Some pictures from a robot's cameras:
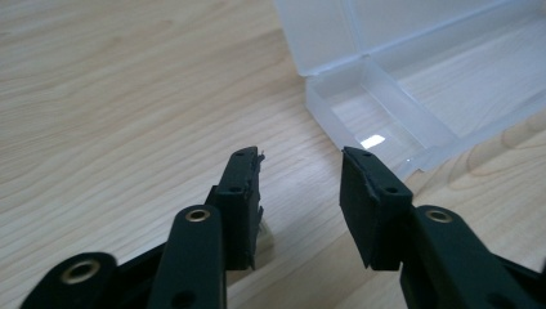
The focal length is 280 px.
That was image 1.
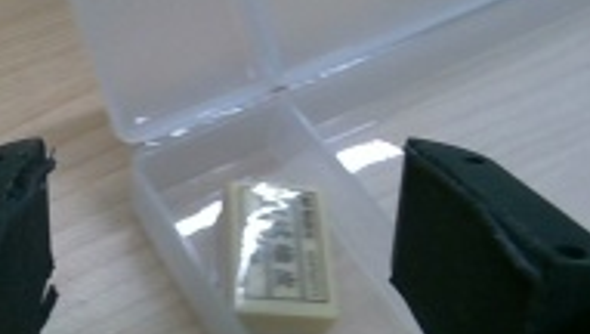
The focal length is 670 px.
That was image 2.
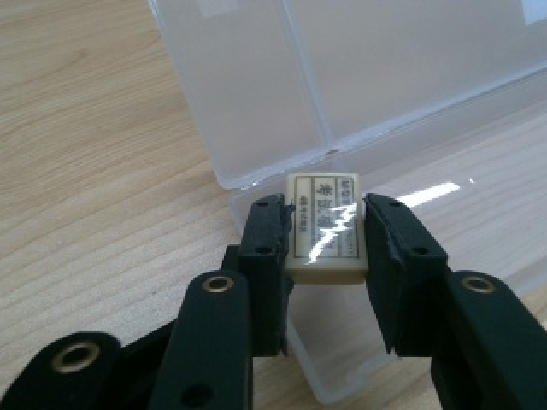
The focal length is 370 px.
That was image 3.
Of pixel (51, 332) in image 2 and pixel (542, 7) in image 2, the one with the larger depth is pixel (542, 7) in image 2.
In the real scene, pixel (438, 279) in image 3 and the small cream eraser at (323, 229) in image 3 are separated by 0.033 m, point to point.
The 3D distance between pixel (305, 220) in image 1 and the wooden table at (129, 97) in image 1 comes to 0.136 m.
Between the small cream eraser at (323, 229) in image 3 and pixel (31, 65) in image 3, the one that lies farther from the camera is pixel (31, 65) in image 3.
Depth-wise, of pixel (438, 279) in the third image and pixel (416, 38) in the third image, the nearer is pixel (438, 279) in the third image.
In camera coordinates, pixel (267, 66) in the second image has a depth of 0.165 m.
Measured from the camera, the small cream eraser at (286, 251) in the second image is 0.149 m away.
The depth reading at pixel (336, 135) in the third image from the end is 0.149 m.
